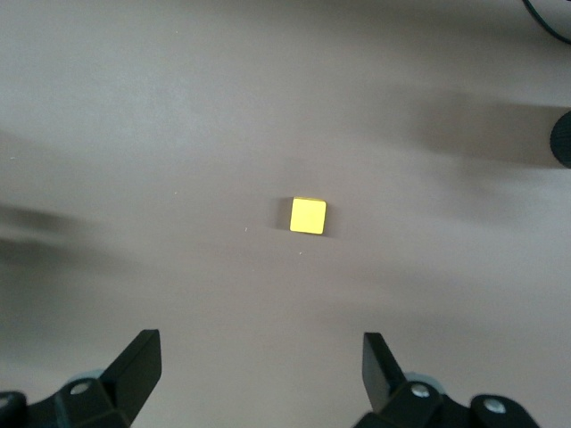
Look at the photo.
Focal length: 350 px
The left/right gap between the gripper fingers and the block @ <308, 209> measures 45 mm right.
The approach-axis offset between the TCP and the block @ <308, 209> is 358 mm.
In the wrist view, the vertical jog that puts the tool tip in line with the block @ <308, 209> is 27 mm up.
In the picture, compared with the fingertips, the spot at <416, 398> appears lower.
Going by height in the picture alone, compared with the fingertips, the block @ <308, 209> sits higher.
